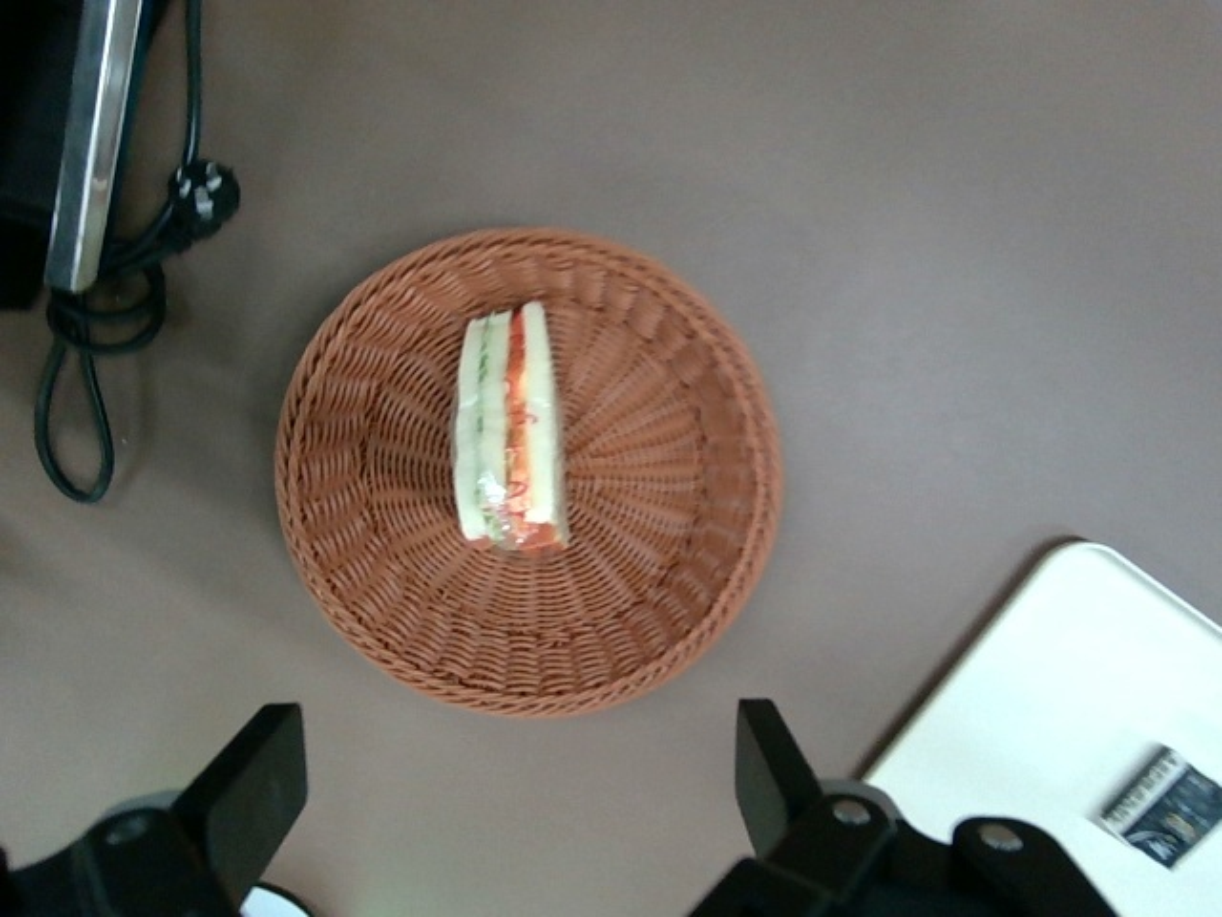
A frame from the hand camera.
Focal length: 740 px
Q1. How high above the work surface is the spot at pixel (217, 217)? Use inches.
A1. around 0.7 inches

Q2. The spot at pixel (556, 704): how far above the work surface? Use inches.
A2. around 2.2 inches

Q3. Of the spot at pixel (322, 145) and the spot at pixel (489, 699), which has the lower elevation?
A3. the spot at pixel (322, 145)

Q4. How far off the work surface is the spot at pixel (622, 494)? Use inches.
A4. around 0.7 inches

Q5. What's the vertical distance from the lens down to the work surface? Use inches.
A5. around 18.6 inches

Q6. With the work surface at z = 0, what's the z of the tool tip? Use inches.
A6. around 12.8 inches

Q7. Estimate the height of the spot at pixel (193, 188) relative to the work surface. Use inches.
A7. around 1.0 inches

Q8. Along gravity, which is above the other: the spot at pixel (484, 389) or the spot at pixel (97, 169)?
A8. the spot at pixel (97, 169)

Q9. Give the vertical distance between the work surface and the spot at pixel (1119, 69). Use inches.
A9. around 0.0 inches

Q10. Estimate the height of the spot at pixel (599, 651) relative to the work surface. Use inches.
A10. around 1.3 inches

